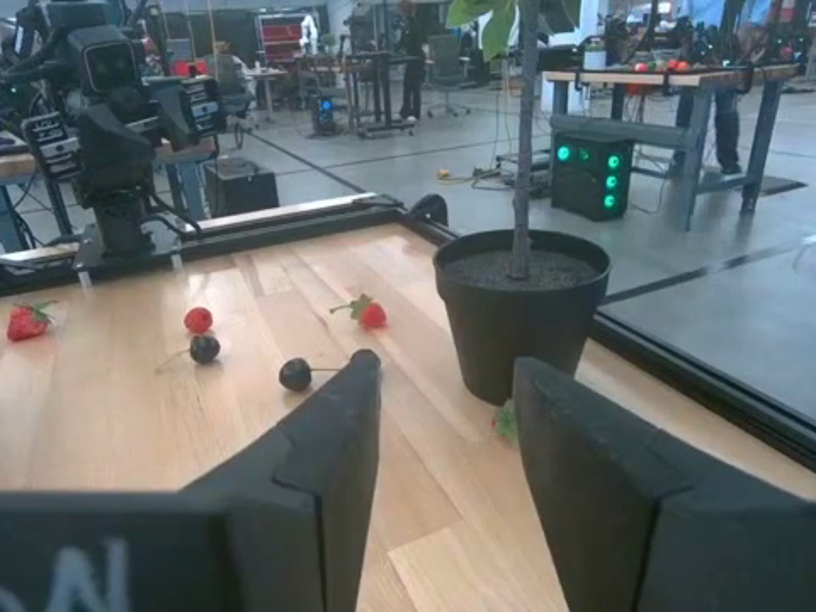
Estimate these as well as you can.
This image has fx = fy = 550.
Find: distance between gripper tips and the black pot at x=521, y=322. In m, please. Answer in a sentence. Distance is 0.246 meters.
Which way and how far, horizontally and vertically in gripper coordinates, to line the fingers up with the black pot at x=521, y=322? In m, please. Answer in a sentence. Go 0.068 meters to the right and 0.074 meters down.
